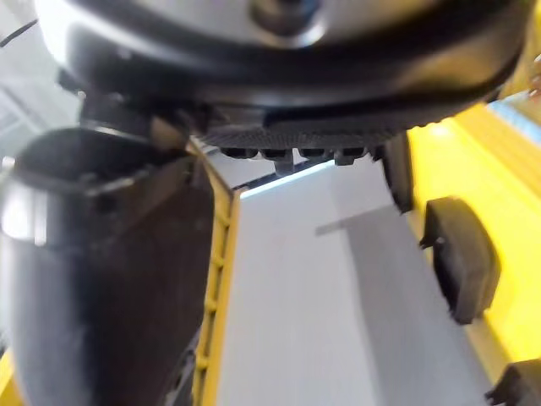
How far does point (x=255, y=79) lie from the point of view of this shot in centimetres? 5.2
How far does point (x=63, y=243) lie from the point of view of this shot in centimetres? 4.0
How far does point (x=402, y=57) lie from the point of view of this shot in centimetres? 4.9
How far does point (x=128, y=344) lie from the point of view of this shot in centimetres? 4.9
